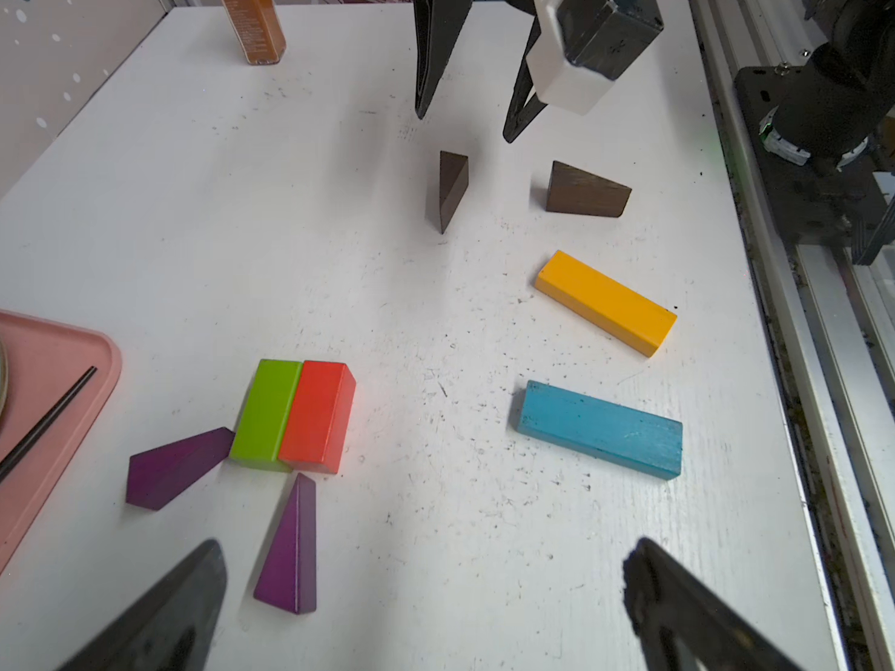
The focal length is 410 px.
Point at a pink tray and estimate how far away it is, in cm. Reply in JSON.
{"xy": [52, 350], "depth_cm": 32.3}
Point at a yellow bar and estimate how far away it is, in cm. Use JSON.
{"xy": [602, 300], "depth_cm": 28.1}
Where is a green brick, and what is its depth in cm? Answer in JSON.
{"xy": [278, 373], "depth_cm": 26.3}
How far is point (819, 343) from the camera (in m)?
0.267
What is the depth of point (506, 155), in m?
0.383
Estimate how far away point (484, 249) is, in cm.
33.3
